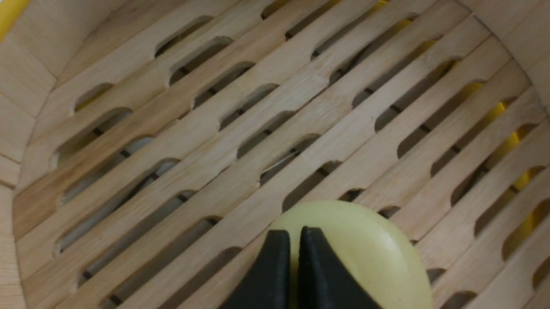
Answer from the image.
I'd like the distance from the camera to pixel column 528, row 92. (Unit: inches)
about 6.5 in
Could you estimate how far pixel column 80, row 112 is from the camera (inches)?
about 6.3 in
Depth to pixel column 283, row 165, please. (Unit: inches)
about 6.3 in
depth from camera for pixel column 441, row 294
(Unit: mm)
about 145 mm
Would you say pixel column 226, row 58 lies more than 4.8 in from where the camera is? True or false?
true
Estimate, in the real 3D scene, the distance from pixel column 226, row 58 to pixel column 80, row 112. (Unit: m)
about 0.064 m
